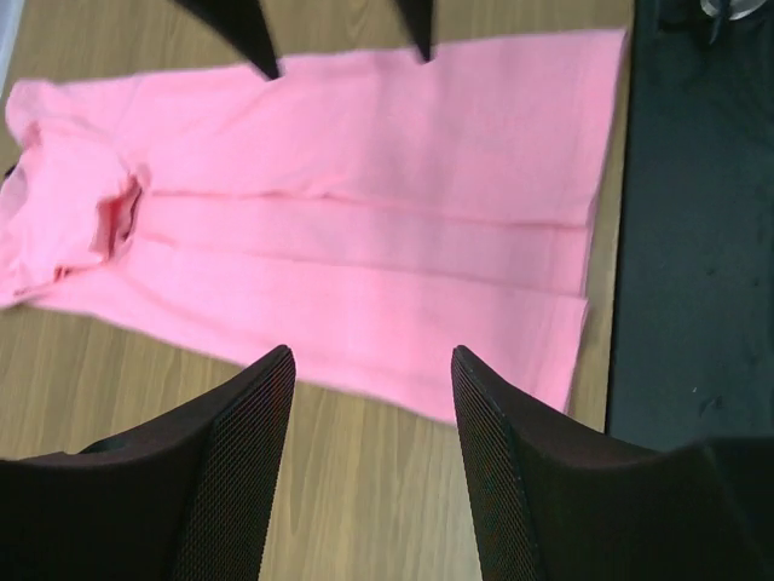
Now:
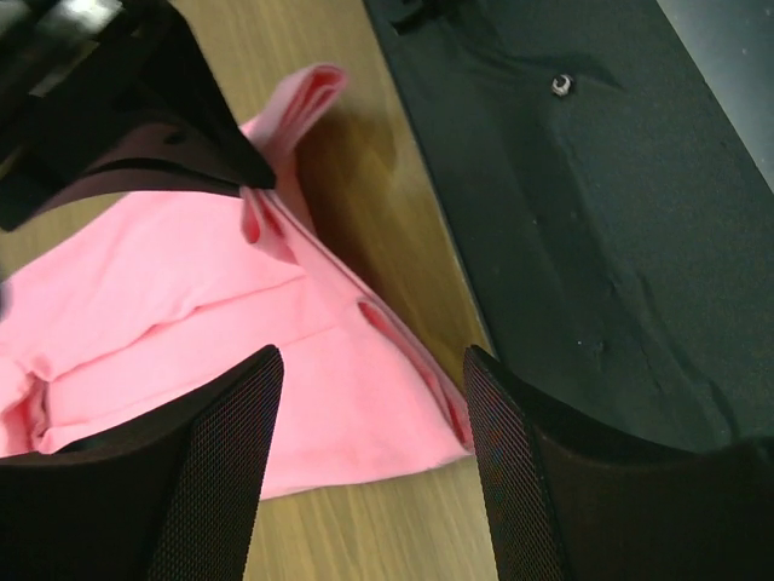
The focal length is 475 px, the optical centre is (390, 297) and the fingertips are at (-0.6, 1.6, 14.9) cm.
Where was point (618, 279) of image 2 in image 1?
[762, 359]
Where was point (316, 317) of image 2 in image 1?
[448, 261]
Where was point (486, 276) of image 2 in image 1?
[633, 299]
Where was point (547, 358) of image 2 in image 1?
[655, 389]
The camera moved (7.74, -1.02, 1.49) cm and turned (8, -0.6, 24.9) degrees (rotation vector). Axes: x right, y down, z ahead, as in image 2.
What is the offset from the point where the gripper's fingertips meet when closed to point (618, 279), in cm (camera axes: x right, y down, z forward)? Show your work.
Same point in image 1: (762, 359)
Lens distortion: small
Without the rotation = (762, 359) rotated by (-8, 0.6, -24.9) degrees = (777, 259)
Shift in x = 777 - 618 = 159 px
Pixels from centre = 777 - 390 = 387 px
Depth = (focal length * move right - pixels from centre * move ahead) / shift = (475 * 7.74 - 387 * 1.49) / 159 = (3676.5 - 576.63) / 159 = 3099.87 / 159 = 19.5 cm
Right of the camera = (x - centre x) * depth / focal length = (618 - 390) * 19.5 / 475 = 9.4 cm
Down from the camera = (y - centre y) * depth / focal length = (279 - 297) * 19.5 / 475 = -0.7 cm
From the fingertips = (right, down, depth) - fingertips = (9.4, -0.7, 19.5) - (-0.6, 1.6, 14.9) = (10.0, -2.3, 4.6) cm
Is that point where the fingertips would close? no
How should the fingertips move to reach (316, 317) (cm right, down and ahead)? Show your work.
Same point in image 1: (448, 261)
Lens distortion: small
Without the rotation = (448, 261) rotated by (-8, 0.6, -24.9) degrees = (446, 303)
Shift in x = 446 - 316 = 130 px
Pixels from centre = 446 - 390 = 56 px
Depth = (focal length * move right - pixels from centre * move ahead) / shift = (475 * 7.74 - 56 * 1.49) / 130 = (3676.5 - 83.44) / 130 = 3593.06 / 130 = 27.6 cm
Right of the camera = (x - centre x) * depth / focal length = (316 - 390) * 27.6 / 475 = -4.3 cm
Down from the camera = (y - centre y) * depth / focal length = (317 - 297) * 27.6 / 475 = 1.2 cm
From the fingertips = (right, down, depth) - fingertips = (-4.3, 1.2, 27.6) - (-0.6, 1.6, 14.9) = (-3.7, -0.4, 12.7) cm
Is that point where the fingertips would close? no
